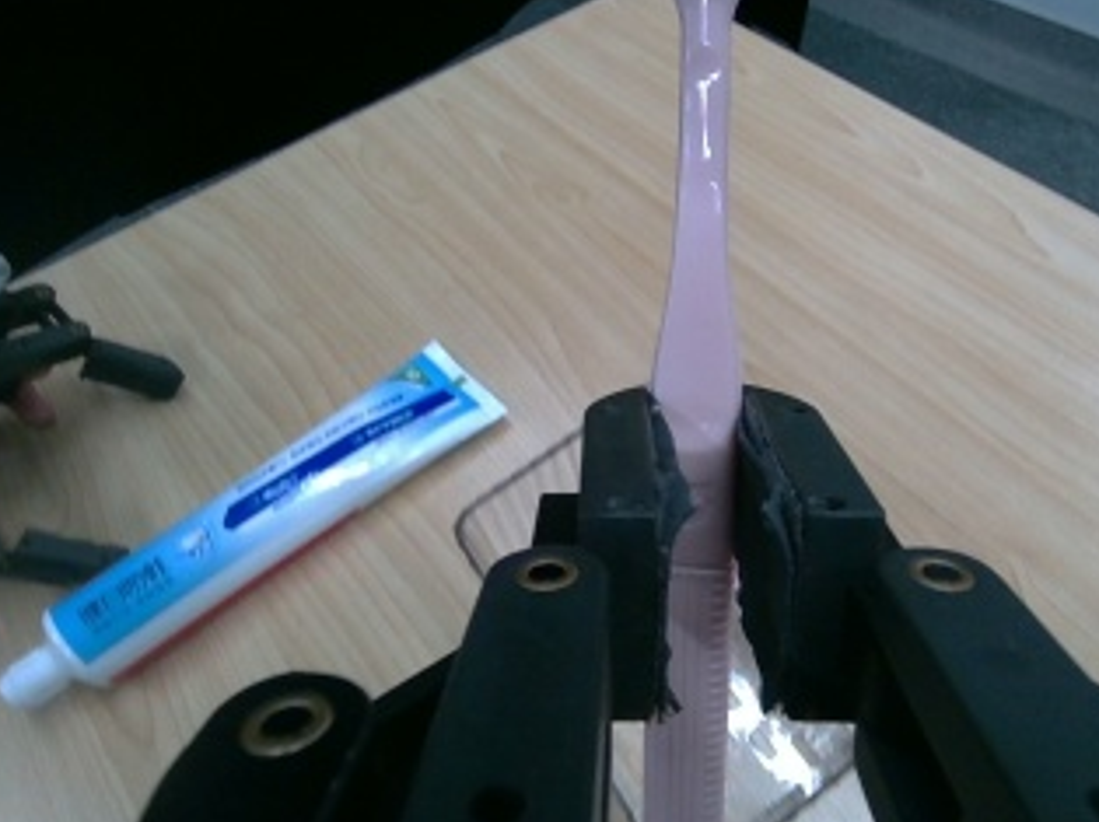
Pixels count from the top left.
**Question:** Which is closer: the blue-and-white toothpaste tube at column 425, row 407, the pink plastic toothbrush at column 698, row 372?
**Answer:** Pretty sure it's the pink plastic toothbrush.

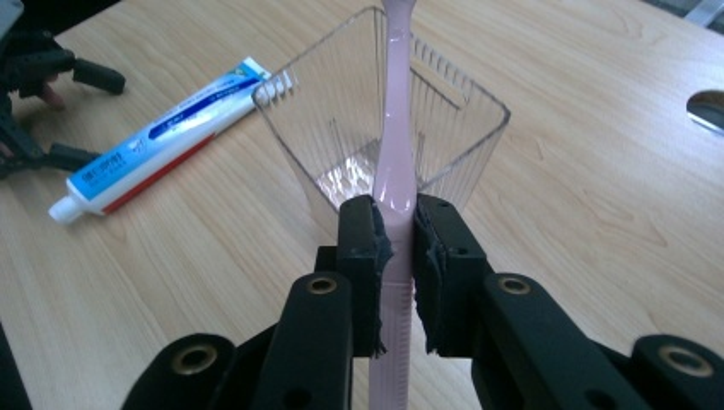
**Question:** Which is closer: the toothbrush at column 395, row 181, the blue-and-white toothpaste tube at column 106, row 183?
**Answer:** Pretty sure it's the toothbrush.

